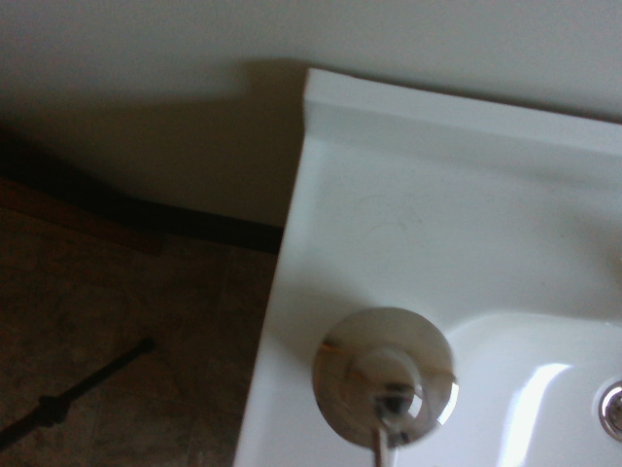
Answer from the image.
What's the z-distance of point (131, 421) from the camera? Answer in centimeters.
133.6 centimetres

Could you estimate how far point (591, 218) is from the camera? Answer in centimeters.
43.0 centimetres

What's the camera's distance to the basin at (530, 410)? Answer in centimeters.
44.5 centimetres

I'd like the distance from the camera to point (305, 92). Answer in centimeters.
38.1 centimetres

